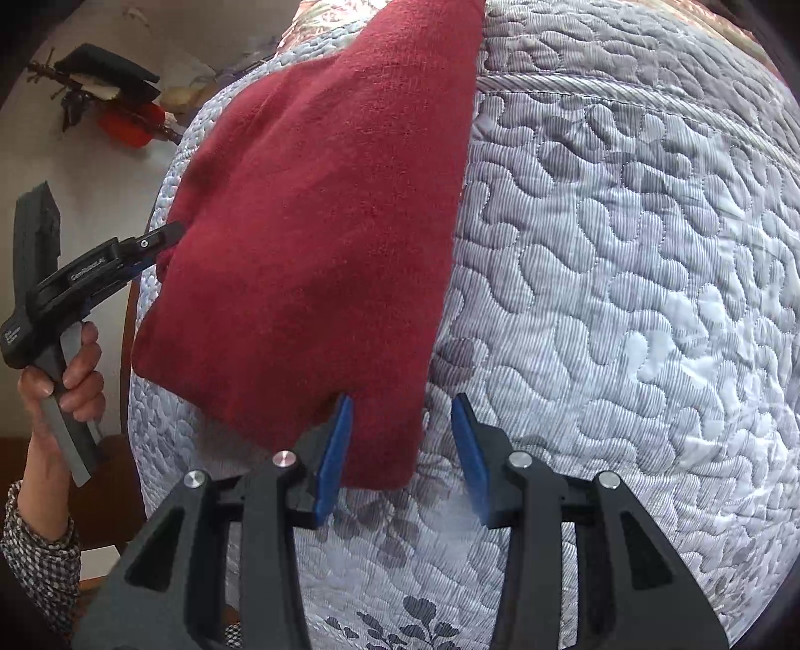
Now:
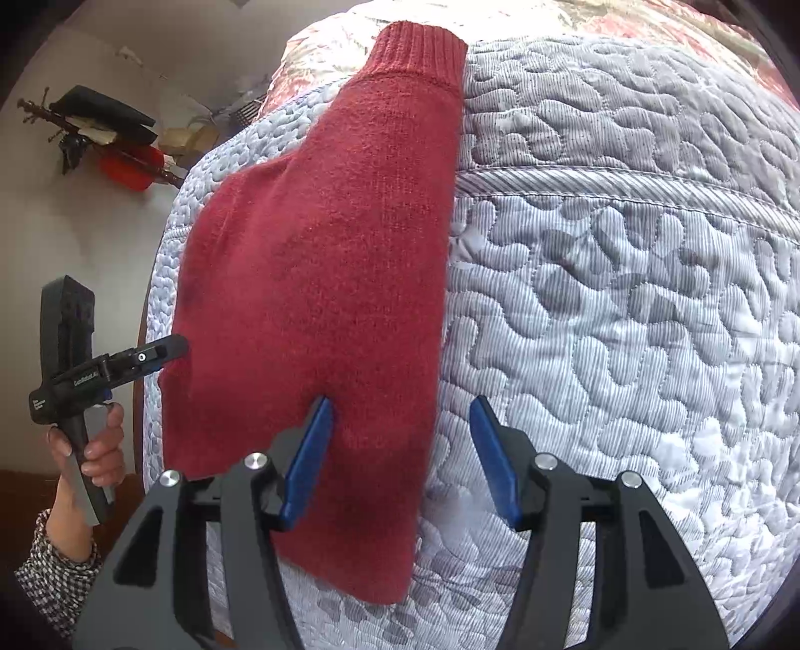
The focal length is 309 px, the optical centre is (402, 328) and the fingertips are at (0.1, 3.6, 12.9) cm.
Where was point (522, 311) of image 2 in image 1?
[529, 175]
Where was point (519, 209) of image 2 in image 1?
[524, 102]
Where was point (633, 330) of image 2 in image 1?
[629, 196]
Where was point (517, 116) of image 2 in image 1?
[524, 40]
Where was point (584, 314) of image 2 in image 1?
[584, 180]
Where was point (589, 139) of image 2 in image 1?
[582, 58]
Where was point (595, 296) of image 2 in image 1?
[592, 167]
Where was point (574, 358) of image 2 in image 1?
[578, 216]
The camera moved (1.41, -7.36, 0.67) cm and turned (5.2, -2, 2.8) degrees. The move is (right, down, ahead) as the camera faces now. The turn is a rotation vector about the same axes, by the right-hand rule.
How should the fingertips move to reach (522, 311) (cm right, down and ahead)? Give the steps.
In image 1: (529, 175)
Lens distortion: too large to triangulate
Depth by eye ≈ 16.0 cm
Right of the camera ≈ 6.6 cm
Down from the camera ≈ -1.0 cm
From the fingertips = (right, down, depth) − fingertips = (6.6, -1.0, 16.0) − (0.1, 3.6, 12.9) = (6.5, -4.6, 3.1) cm
Between the fingers? no
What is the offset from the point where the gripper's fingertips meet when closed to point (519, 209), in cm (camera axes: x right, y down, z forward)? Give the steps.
In image 1: (524, 102)
Lens distortion: too large to triangulate
Depth by eye ≈ 15.6 cm
Right of the camera ≈ 6.6 cm
Down from the camera ≈ -6.7 cm
From the fingertips = (right, down, depth) − fingertips = (6.6, -6.7, 15.6) − (0.1, 3.6, 12.9) = (6.5, -10.3, 2.7) cm
Between the fingers? no
